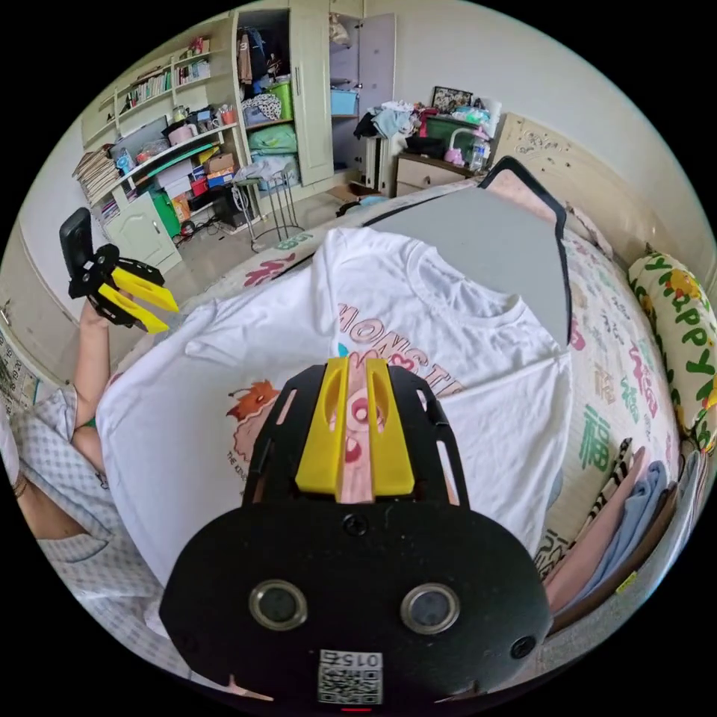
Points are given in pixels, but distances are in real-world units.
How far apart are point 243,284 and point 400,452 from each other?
1.346 feet

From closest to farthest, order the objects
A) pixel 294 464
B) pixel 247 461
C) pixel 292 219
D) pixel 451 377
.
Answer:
pixel 294 464 < pixel 247 461 < pixel 451 377 < pixel 292 219

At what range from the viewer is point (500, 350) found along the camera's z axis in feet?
0.836

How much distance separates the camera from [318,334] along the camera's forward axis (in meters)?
0.266

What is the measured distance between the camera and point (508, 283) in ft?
1.129

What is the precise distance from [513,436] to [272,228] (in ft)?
6.453

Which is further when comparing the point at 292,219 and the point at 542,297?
the point at 292,219

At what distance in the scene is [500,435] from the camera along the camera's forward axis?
201 millimetres

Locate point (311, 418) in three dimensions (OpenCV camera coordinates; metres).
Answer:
(-0.020, 0.022, 0.081)

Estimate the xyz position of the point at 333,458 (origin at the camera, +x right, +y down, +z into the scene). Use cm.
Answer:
(-0.9, 3.2, 6.6)

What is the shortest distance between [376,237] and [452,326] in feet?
0.777

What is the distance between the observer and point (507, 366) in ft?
0.798

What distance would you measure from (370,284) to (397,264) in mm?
74

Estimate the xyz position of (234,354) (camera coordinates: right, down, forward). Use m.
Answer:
(-0.166, -0.013, 0.249)

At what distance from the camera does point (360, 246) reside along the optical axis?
1.172ft

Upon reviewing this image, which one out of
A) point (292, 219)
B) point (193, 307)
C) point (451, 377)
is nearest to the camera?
point (451, 377)

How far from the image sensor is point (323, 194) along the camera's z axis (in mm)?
1813

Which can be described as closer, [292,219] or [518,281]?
[518,281]

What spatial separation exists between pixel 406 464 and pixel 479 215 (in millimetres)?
800

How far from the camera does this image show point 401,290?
30.7 cm

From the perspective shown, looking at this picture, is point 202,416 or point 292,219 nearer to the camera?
point 202,416

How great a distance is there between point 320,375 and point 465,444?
182 mm

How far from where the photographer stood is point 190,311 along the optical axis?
29.5 cm
